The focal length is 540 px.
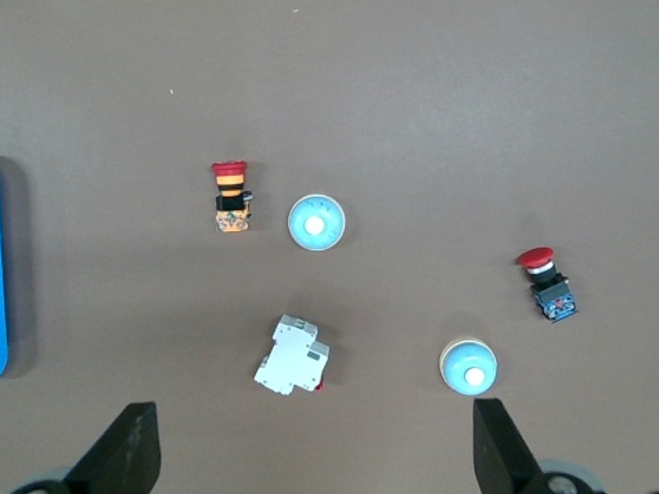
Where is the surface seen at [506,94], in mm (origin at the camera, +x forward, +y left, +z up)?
(579, -197, 170)

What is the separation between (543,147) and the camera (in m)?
0.585

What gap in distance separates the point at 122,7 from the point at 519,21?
44.3cm

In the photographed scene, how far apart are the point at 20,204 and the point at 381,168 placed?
42.3 centimetres

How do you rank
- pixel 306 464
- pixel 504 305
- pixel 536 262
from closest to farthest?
pixel 536 262 < pixel 504 305 < pixel 306 464

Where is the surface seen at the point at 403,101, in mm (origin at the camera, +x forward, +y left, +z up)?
(588, -83, 163)

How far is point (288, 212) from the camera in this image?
2.019ft

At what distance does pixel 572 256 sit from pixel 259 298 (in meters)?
0.363

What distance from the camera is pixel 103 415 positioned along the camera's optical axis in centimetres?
66.6

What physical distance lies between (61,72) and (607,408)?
0.742 meters

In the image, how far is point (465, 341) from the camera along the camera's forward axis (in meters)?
0.614

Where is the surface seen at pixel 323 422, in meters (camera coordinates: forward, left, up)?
(0.650, 0.007, -0.208)

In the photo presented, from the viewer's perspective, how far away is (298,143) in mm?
603

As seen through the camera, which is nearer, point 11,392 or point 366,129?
point 366,129

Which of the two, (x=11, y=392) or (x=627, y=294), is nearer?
(x=627, y=294)

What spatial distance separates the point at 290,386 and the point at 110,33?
0.445 metres

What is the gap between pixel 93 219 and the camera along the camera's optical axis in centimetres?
63.1

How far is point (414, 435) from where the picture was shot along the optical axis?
0.646 meters

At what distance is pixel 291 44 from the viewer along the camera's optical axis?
0.587 meters

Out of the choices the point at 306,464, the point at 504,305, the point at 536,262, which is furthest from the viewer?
the point at 306,464

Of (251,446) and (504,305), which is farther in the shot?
(251,446)

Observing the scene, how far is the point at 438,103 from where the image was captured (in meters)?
0.586

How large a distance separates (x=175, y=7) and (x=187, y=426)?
48.9 cm
